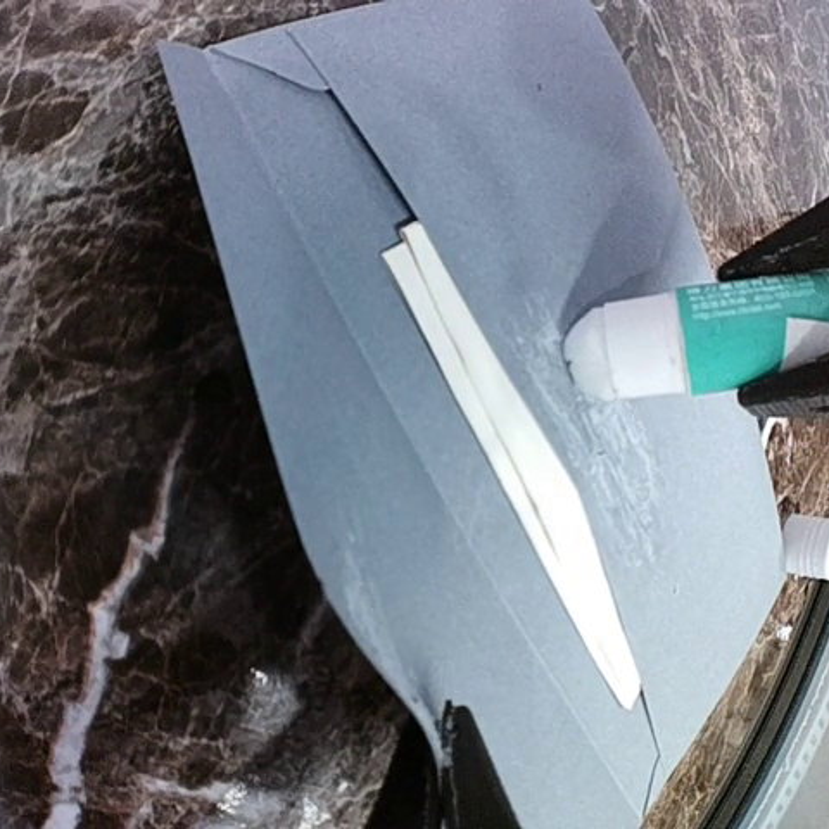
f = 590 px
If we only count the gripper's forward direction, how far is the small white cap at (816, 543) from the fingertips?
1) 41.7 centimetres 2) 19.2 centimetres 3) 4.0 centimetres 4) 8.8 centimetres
4)

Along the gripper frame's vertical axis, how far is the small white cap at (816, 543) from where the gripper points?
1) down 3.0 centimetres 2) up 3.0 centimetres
1)

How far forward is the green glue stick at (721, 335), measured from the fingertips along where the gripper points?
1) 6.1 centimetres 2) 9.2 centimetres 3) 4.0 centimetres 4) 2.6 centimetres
3)

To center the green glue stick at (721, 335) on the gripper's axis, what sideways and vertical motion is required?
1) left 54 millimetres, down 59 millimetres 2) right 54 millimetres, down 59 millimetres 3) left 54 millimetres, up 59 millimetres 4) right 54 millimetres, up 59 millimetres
4)

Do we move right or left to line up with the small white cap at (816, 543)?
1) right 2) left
1)

